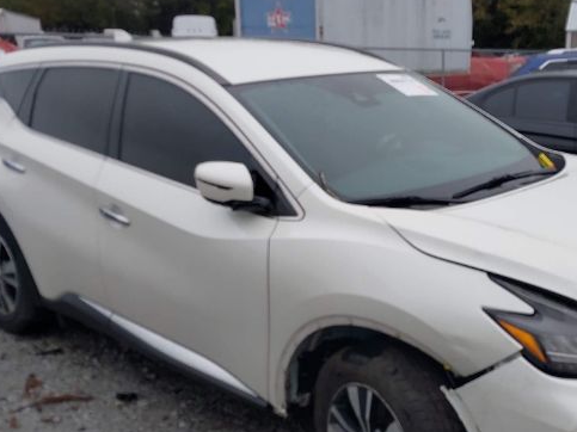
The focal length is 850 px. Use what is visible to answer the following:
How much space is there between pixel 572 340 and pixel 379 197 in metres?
0.98

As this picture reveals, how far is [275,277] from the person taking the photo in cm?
313

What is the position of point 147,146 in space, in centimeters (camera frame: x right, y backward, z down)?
(-63, -392, -31)

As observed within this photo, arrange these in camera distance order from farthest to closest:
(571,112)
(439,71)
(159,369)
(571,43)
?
(571,43)
(439,71)
(571,112)
(159,369)

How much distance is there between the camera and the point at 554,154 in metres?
4.09

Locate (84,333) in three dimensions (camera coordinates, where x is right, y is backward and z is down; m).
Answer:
(-1.21, -5.16, 0.70)

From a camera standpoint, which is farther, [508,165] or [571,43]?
[571,43]

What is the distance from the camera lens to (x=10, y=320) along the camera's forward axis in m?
5.01

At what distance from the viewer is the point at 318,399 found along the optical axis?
312 centimetres

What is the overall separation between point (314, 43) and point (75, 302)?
180 cm

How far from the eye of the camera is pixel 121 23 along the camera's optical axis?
6421 cm

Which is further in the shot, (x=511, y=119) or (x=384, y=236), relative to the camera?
(x=511, y=119)

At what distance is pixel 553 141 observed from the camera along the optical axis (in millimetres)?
8051

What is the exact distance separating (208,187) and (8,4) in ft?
228

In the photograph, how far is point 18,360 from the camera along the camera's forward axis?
4.80 metres

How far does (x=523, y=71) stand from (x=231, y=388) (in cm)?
958

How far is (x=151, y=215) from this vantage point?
3.70m

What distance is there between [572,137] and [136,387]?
5.20 meters

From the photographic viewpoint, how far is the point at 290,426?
3.91 metres

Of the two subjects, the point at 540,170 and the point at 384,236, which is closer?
the point at 384,236

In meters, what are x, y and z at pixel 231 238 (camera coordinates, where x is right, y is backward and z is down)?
(-0.22, -3.32, 0.09)

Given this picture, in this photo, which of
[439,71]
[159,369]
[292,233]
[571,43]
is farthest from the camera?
[571,43]

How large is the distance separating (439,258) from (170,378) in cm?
220
